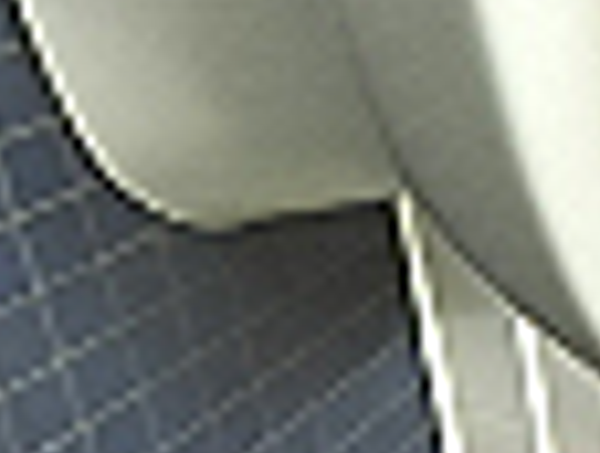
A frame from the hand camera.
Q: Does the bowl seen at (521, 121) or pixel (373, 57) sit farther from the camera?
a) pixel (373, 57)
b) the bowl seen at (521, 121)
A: a
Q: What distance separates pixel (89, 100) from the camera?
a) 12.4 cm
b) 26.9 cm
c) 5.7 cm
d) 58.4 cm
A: d
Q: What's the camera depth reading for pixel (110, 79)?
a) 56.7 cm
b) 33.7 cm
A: a
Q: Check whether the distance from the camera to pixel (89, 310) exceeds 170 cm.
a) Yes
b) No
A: b
